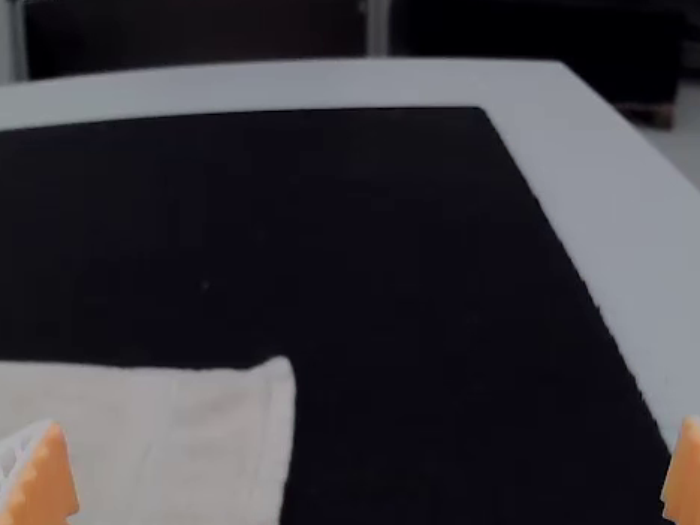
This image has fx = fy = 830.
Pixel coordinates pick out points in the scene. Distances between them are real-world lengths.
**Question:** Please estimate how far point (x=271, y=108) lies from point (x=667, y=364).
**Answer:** approximately 554 mm

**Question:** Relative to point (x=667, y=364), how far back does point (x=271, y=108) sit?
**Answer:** approximately 414 mm

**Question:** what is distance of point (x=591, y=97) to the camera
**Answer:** approximately 973 mm

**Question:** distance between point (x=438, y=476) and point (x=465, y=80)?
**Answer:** approximately 722 mm

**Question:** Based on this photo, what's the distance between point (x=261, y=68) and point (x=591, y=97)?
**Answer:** approximately 429 mm

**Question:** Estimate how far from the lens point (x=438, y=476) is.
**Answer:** approximately 380 mm

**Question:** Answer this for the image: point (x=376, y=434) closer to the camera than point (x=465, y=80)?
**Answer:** yes

